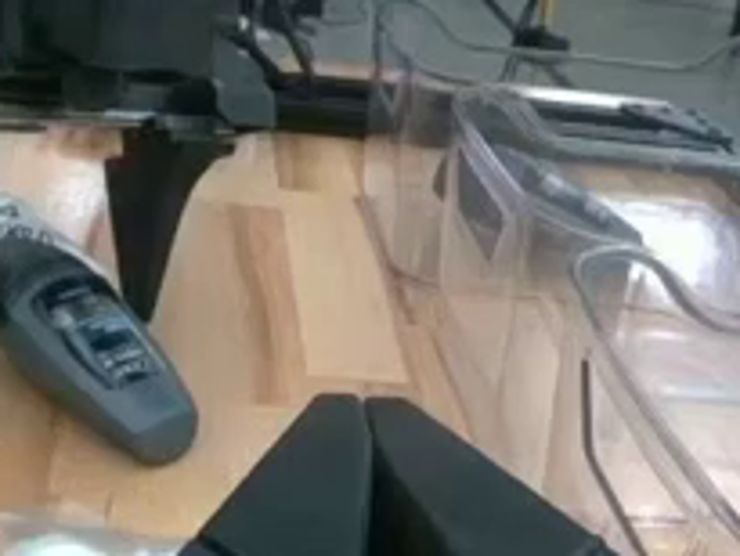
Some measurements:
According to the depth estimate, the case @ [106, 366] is 39.9 centimetres from the camera.
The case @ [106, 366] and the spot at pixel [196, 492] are 5.4 centimetres apart.
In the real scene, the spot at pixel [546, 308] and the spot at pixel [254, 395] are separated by 12.9 centimetres, point to point.
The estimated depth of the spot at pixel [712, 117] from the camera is 91.3 centimetres.
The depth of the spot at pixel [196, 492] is 38.9 centimetres.
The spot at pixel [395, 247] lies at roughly 58.6 centimetres from the camera.
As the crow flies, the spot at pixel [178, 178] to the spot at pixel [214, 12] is 8.0 centimetres.
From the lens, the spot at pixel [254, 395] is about 45.1 centimetres away.
